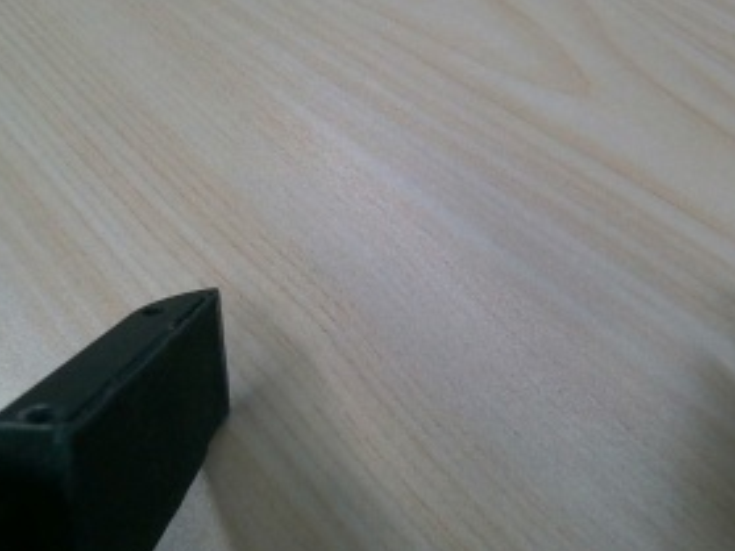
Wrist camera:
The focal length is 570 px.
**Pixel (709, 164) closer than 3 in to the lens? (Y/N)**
N.

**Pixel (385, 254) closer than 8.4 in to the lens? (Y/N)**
Y.

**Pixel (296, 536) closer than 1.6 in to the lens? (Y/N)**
N.

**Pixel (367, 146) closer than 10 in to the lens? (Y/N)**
Y.

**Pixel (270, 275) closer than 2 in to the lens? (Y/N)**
N.

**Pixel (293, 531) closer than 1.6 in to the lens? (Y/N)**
N.

